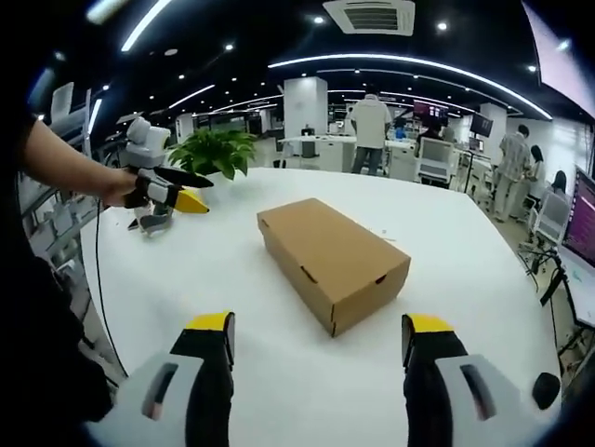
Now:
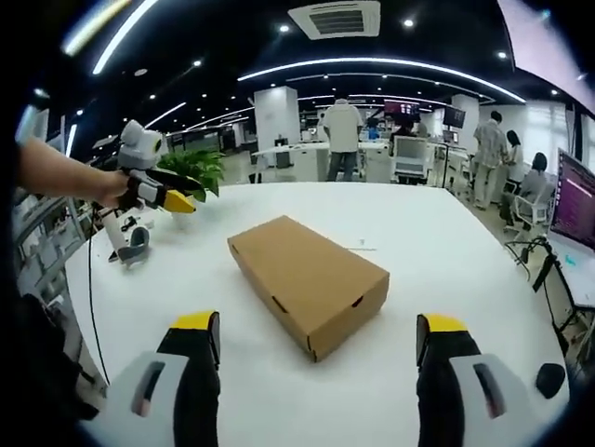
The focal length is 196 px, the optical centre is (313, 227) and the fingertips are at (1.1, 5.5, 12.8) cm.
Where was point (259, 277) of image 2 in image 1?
[288, 249]
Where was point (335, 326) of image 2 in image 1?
[358, 300]
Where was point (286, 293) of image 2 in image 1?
[314, 266]
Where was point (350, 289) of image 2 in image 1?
[374, 268]
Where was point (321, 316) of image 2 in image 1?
[346, 289]
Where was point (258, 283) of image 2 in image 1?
[286, 255]
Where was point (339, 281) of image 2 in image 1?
[365, 259]
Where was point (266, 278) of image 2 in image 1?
[294, 251]
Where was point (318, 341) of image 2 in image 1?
[340, 313]
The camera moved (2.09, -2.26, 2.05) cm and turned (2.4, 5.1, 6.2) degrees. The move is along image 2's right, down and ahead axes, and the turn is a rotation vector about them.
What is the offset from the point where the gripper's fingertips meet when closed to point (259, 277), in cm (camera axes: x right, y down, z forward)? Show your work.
Same point in image 1: (288, 249)
Lens distortion: too large to triangulate
Depth ≈ 28.5 cm
Right of the camera ≈ -8.1 cm
Down from the camera ≈ 7.6 cm
From the fingertips = (right, down, depth) - fingertips = (-8.1, 7.6, 28.5) - (1.1, 5.5, 12.8) = (-9.2, 2.1, 15.7) cm
Would the fingertips close on that exact spot? no
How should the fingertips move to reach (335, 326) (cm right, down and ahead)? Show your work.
Same point in image 1: (358, 300)
Lens distortion: too large to triangulate
Depth ≈ 22.1 cm
Right of the camera ≈ 2.7 cm
Down from the camera ≈ 12.3 cm
From the fingertips = (right, down, depth) - fingertips = (2.7, 12.3, 22.1) - (1.1, 5.5, 12.8) = (1.6, 6.8, 9.3) cm
Would the fingertips close on that exact spot? no
